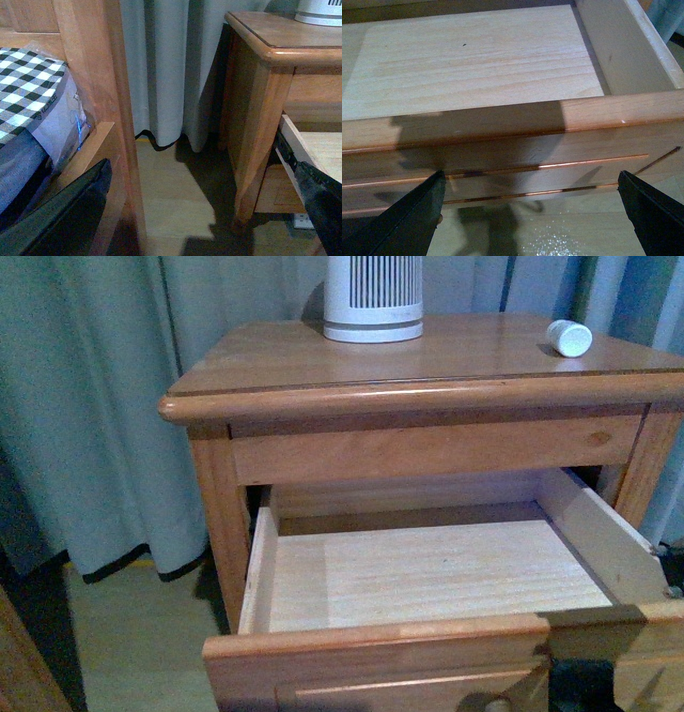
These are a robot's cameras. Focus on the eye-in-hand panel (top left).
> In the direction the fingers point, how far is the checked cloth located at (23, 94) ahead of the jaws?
13.1 cm
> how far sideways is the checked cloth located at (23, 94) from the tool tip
left: 16.4 cm
